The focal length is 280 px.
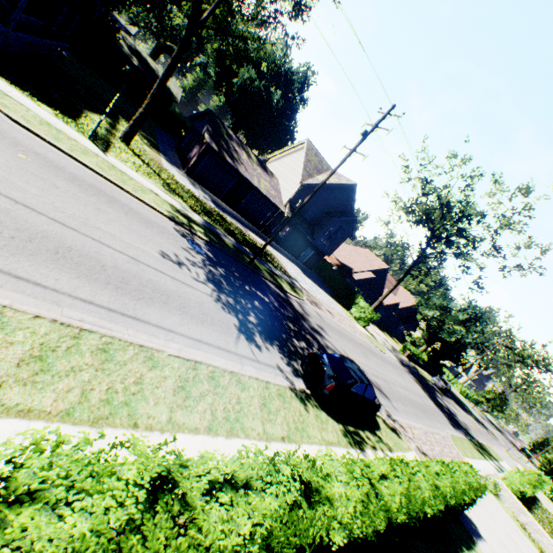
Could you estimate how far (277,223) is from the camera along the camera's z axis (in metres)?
32.2

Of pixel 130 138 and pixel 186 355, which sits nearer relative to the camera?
pixel 186 355

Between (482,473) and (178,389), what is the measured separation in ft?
84.1

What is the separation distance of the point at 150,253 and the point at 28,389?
6.35m

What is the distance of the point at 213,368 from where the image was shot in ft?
24.6

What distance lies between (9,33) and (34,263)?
16.8m

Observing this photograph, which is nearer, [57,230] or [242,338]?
[57,230]

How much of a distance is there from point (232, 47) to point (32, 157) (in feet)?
47.6

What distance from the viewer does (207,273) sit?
12198 mm

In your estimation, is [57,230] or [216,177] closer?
[57,230]

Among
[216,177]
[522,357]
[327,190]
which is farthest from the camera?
[522,357]

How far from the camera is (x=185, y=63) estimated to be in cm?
7693

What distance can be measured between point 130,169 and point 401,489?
1713cm

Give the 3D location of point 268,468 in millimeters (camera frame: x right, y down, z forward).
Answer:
(-114, 2762, 4068)

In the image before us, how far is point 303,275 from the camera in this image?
30833 millimetres

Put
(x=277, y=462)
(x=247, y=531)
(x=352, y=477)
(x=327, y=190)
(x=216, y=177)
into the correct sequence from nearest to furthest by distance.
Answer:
(x=247, y=531)
(x=277, y=462)
(x=352, y=477)
(x=216, y=177)
(x=327, y=190)

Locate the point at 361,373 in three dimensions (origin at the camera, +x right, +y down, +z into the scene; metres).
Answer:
(3.44, 3.94, 11.49)

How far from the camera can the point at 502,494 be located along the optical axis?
64.1 ft

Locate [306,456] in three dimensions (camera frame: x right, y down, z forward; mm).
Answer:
(501, 3005, 4730)

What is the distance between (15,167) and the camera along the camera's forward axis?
26.3ft

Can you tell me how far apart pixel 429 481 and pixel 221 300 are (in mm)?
8623

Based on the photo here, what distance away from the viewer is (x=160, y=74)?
155 feet

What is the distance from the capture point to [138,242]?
983 centimetres
